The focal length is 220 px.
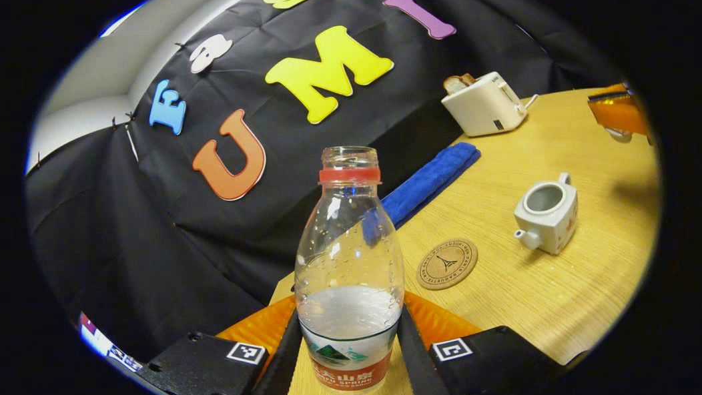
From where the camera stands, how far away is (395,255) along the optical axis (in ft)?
0.344

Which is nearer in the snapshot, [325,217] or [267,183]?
[325,217]

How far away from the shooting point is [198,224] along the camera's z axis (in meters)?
0.641

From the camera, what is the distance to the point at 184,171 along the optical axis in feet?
2.051

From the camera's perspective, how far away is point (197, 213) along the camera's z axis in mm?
640

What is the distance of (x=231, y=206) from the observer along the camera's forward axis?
64.8cm

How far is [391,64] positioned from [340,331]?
2.506 ft

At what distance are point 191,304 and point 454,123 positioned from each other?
3.858 feet

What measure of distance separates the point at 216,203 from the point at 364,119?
0.592 m

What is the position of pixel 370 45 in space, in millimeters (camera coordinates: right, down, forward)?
(63, -573, 535)

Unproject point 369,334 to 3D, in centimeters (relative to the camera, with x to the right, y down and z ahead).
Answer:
(1.0, 8.1, 9.0)

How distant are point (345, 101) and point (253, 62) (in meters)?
0.392

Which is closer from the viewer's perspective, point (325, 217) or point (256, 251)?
point (325, 217)

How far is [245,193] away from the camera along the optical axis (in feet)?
2.100

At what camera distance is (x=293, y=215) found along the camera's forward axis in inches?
25.92

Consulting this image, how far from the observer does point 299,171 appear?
24.94 inches

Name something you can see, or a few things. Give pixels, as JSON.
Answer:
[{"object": "water bottle", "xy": [349, 274]}, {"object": "teapot", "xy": [548, 213]}, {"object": "coaster", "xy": [447, 264]}]
